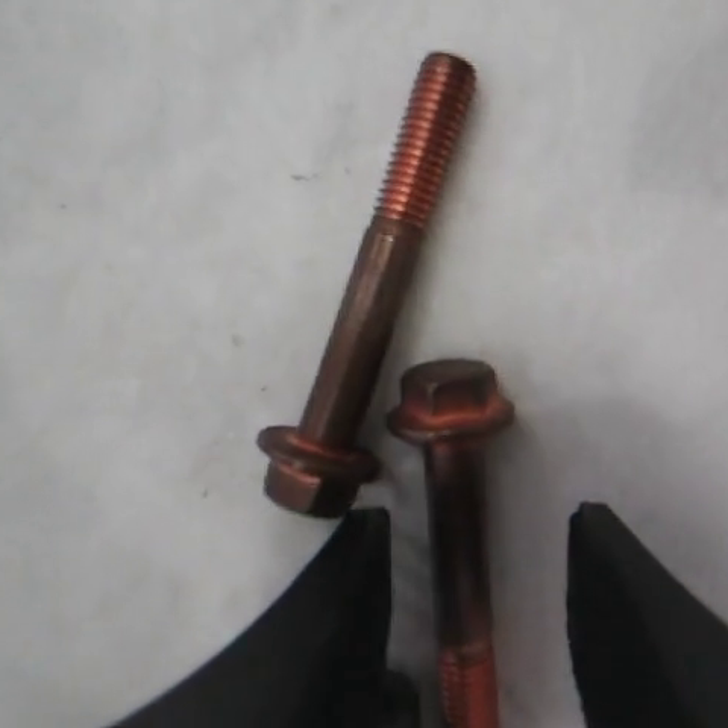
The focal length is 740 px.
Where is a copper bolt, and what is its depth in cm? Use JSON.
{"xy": [452, 457], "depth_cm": 11.1}
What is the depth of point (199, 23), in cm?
12.0
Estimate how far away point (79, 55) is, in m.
0.121
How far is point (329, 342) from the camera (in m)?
0.117
